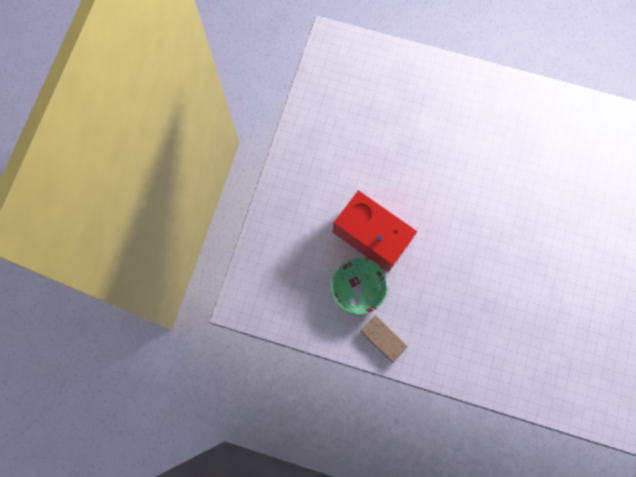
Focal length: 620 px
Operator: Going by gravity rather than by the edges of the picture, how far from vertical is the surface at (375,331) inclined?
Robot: 90 degrees.
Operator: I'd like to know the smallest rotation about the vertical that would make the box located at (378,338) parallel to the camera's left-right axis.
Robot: 45 degrees.
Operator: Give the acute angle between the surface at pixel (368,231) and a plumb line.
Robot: 90 degrees.
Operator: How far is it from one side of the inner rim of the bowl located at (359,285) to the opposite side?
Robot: 93 mm.
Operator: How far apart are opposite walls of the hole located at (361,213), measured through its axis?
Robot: 37 mm.
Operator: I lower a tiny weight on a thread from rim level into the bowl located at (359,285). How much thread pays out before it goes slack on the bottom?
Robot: 28 mm.
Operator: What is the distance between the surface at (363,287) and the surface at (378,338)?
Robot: 94 mm.
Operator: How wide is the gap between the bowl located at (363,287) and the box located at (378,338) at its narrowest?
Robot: 9 mm.
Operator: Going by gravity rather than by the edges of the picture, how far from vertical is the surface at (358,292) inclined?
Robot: 90 degrees.
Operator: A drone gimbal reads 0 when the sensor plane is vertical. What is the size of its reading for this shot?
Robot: 76 degrees.
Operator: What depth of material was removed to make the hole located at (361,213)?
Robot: 5 mm.
